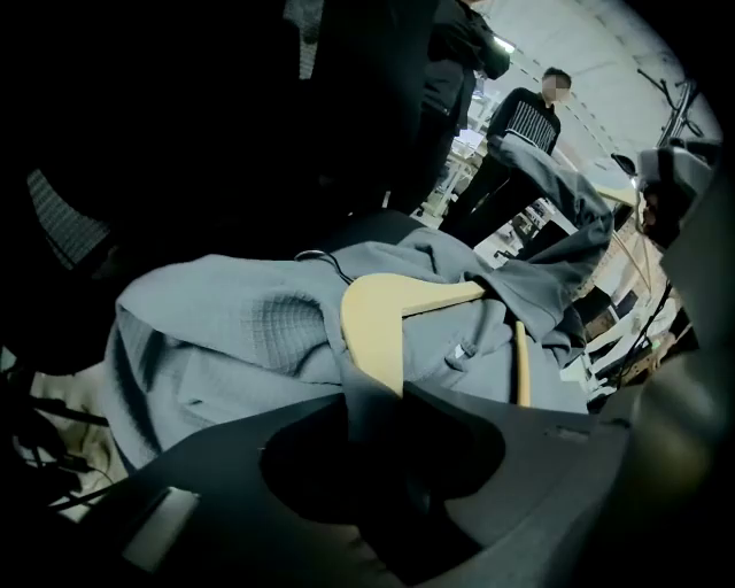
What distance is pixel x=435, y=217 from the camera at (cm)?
184.4 cm
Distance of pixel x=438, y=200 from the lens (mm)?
1817 mm
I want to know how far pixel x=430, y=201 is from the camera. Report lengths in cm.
190.7 cm
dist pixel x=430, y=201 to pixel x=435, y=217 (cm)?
25.8 cm
